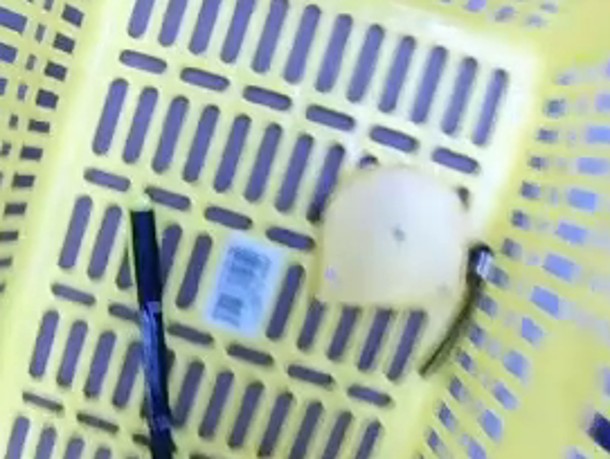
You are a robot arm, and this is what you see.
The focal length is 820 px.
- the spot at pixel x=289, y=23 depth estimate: 0.338 meters.
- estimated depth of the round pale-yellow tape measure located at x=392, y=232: 0.320 meters.
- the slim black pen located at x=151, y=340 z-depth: 0.336 meters.
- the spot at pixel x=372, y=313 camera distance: 0.346 meters.
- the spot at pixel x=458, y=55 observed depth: 0.338 meters.
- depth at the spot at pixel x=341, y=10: 0.338 meters.
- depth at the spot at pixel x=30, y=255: 0.343 meters.
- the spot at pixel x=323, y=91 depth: 0.340 meters.
